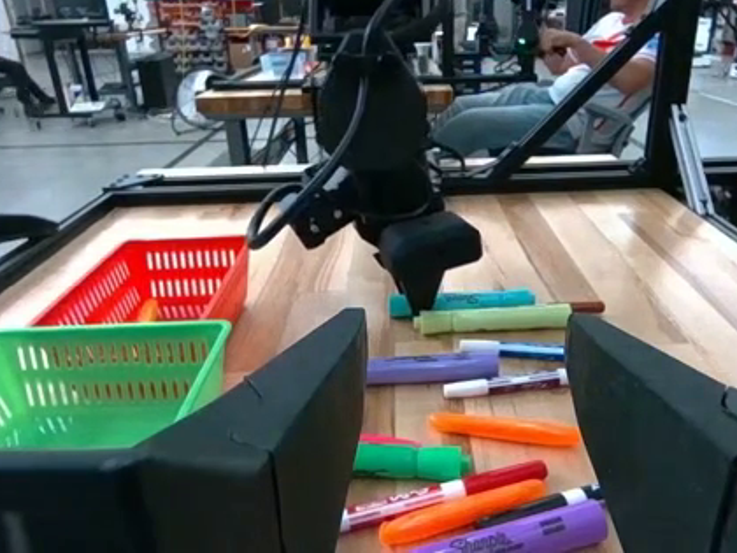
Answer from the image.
* **horizontal and vertical end effector correction for the green basket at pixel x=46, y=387:** Left 25 centimetres, then down 15 centimetres
* **side offset from the fingertips to the teal marker at pixel x=511, y=297:** Right 6 centimetres
* **the green basket approach depth from the fingertips:** 21 centimetres
* **fingertip approach distance the teal marker at pixel x=511, y=297:** 33 centimetres
